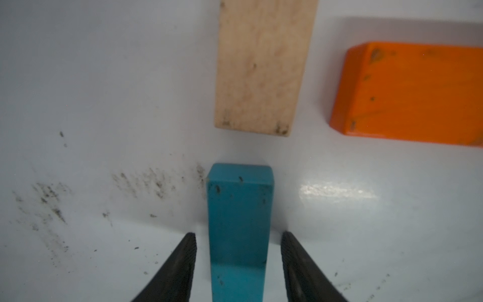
fingertips to the teal block located at column 239, row 204, full move in tool frame pls
1: 0.0 cm right, 3.4 cm down and 0.6 cm back
2: 0.0 cm right, 3.4 cm up and 0.6 cm back
Answer:
2
